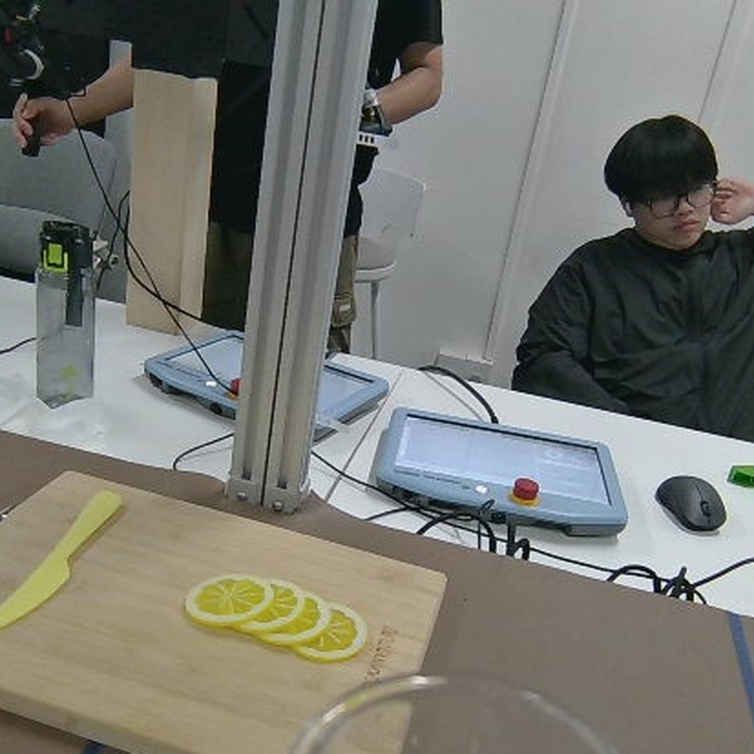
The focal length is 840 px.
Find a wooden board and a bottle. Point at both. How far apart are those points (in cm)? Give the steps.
Wooden board: at (108, 665), depth ≈ 51.0 cm
Bottle: at (64, 291), depth ≈ 99.9 cm
Offset in the image plane ≈ 37.0 cm
Depth offset = 99.9 − 51.0 = 48.9 cm
Total distance = √(offset in the image plane² + depth offset²) = √(37.0² + 48.9²) = 61.3 cm
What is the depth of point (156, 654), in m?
0.525
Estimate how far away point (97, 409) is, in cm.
104.5
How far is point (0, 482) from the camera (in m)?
0.708
